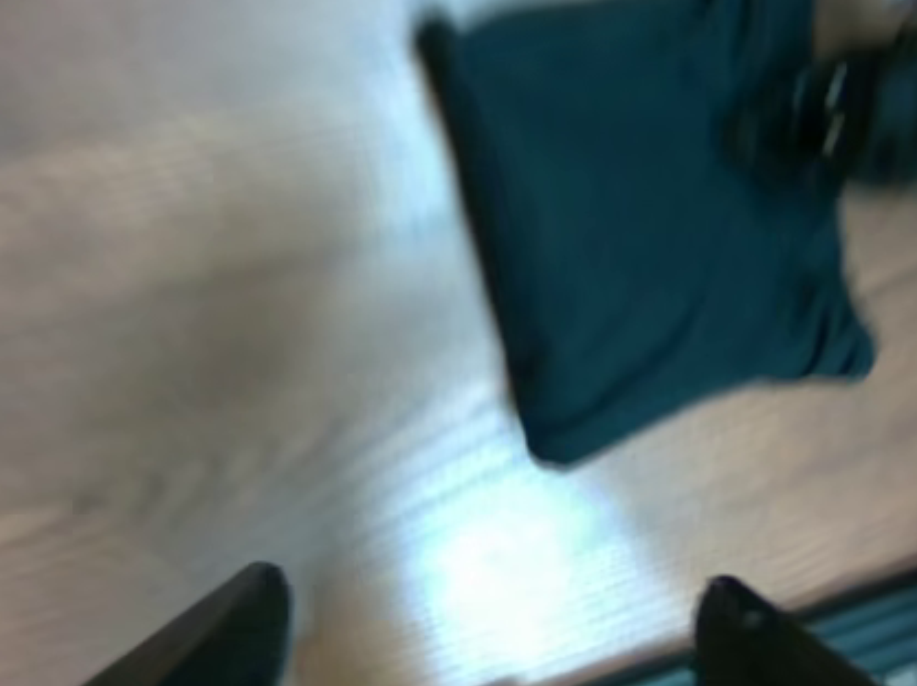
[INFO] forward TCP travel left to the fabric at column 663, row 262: 29 cm
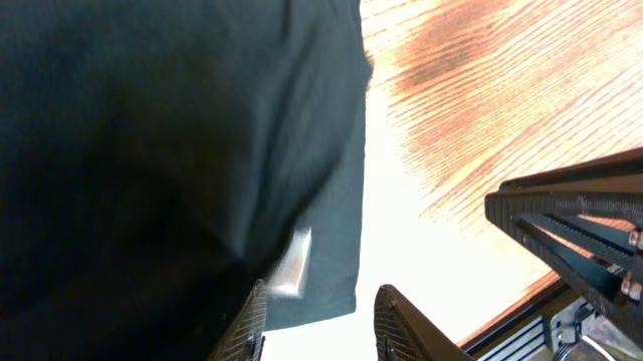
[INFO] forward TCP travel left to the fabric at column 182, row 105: 10 cm
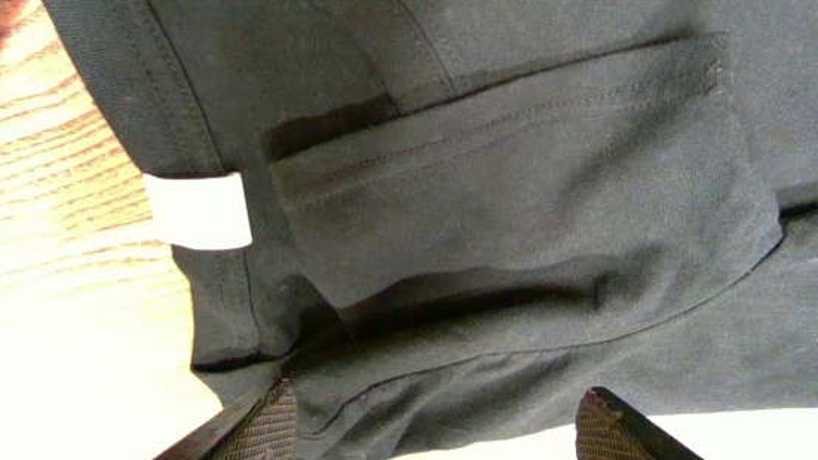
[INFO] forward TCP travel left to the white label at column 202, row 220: 9 cm
